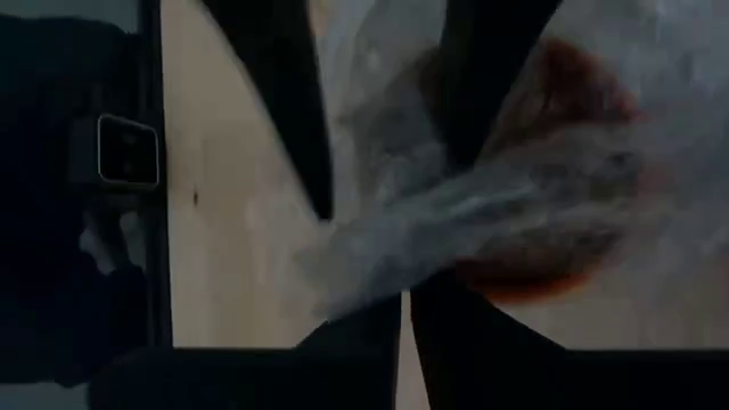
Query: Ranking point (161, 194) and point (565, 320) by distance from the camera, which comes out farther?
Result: point (161, 194)
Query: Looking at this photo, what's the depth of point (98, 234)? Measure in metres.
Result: approximately 0.275 metres
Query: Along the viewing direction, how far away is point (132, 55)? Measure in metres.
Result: approximately 0.276 metres
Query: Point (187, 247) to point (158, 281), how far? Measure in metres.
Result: approximately 0.033 metres
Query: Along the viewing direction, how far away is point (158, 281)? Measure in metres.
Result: approximately 0.258 metres
